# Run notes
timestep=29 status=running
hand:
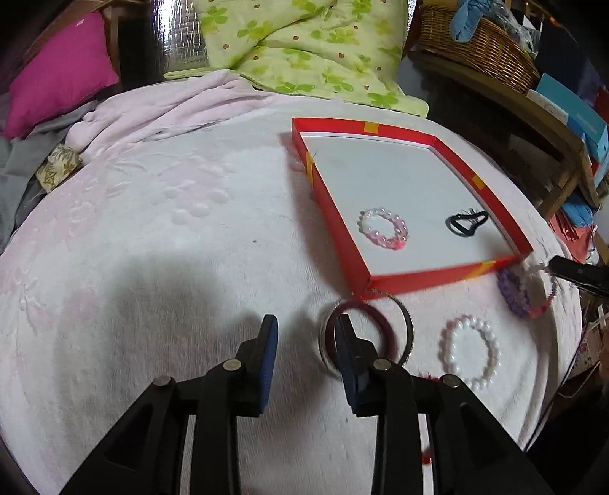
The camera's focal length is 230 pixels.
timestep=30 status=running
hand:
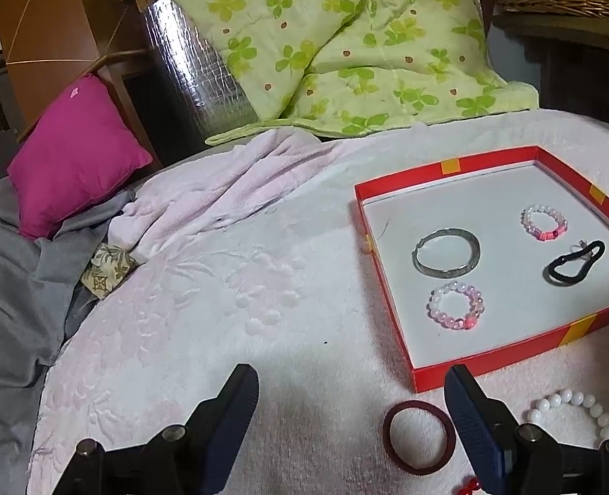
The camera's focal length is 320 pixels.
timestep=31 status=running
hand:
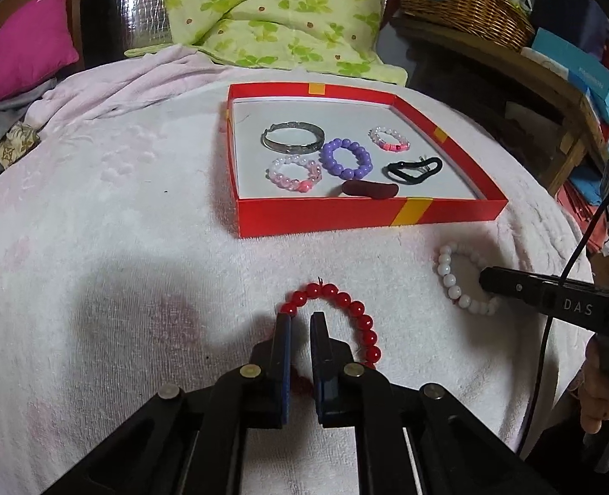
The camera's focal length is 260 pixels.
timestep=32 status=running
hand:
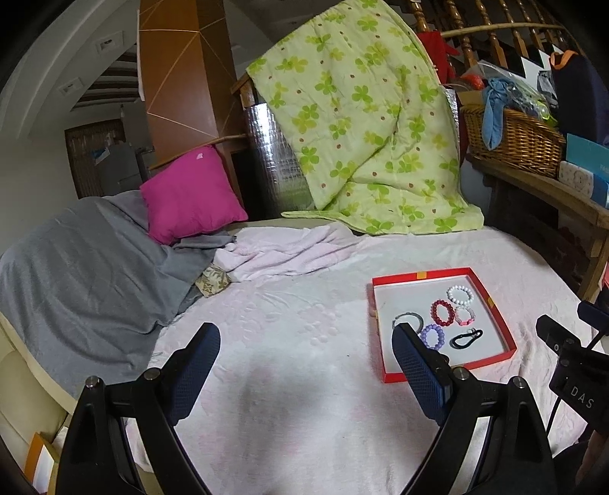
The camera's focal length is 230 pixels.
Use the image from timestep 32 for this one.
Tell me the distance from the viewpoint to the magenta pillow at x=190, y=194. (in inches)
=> approx. 30.4in
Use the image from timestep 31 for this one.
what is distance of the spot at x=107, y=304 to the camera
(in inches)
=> approx. 4.8in
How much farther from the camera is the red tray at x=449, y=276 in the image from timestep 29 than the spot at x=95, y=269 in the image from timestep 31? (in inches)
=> 0.9in
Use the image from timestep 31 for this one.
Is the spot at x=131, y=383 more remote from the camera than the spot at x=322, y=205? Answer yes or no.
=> no
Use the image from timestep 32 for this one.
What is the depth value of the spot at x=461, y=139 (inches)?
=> approx. 31.1in
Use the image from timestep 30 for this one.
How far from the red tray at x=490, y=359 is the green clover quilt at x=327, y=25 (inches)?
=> approx. 34.3in
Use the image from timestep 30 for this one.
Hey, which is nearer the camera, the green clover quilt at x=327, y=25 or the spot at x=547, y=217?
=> the spot at x=547, y=217
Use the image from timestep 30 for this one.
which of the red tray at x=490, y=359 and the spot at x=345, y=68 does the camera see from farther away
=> the spot at x=345, y=68
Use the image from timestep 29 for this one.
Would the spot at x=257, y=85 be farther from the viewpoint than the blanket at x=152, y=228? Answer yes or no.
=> yes
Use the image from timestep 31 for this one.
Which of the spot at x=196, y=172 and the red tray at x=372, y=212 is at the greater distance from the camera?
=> the spot at x=196, y=172
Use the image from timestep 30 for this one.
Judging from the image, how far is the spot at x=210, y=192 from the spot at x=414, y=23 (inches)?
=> approx. 28.7in
